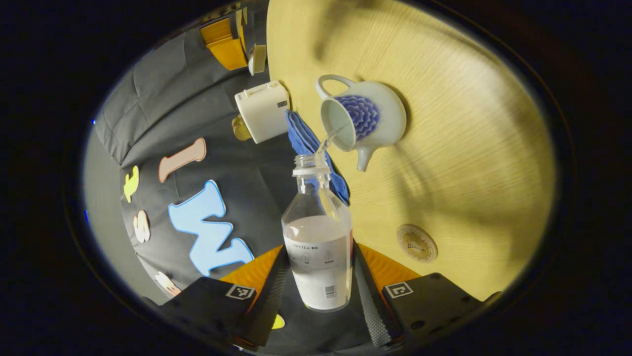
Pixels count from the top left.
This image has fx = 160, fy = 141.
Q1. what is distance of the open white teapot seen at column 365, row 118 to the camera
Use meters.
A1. 0.119 meters

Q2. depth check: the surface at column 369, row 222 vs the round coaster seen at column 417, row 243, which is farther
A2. the surface at column 369, row 222

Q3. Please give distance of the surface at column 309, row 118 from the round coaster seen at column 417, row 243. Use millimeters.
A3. 410 millimeters

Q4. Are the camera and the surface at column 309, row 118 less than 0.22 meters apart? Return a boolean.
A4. false

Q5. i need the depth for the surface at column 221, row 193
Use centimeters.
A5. 48.0 centimeters

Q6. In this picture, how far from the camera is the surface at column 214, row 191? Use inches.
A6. 18.7 inches

